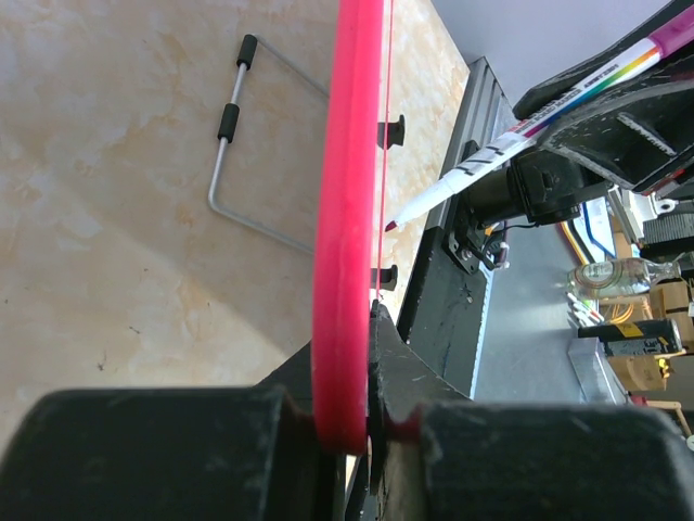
**Question:** The marker at [670, 37]: how far in front of the fingers, along the direction the hand points?
**Answer:** 87 mm

**Question:** Does the marker at [670, 37] sit on the left-hand side of the gripper in this picture? Yes or no?
**Answer:** no

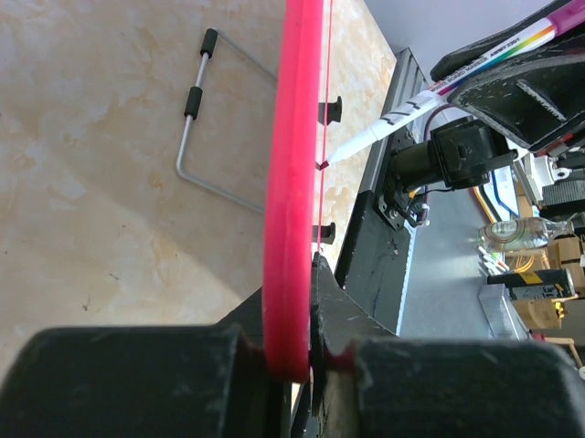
**Question:** The marker at [568, 17]: how far in front of the fingers, along the direction the hand points?
**Answer:** 94 mm

**Question:** Does the marker at [568, 17] sit on the left-hand side of the gripper in this picture? Yes or no?
**Answer:** no

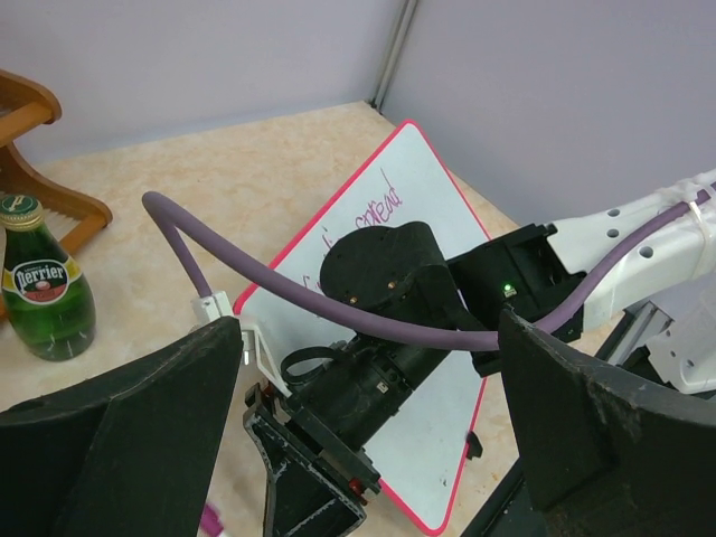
**Question:** The whiteboard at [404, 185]: how far in front of the fingers, along the direction the hand points?
**Answer:** 337 mm

**Question:** Does the green Perrier bottle sit on the left-hand side of the gripper in this picture? Yes or no?
**Answer:** yes

